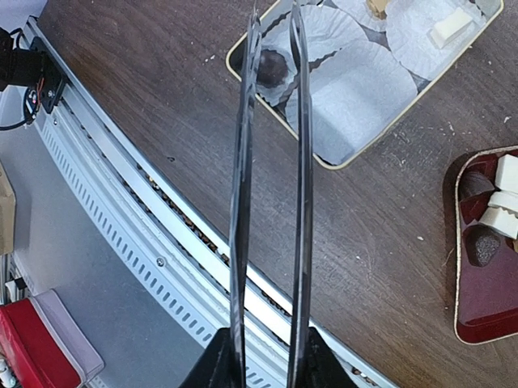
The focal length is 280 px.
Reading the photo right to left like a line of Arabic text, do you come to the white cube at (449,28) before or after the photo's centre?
before
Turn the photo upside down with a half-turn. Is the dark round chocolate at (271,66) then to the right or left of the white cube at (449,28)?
right
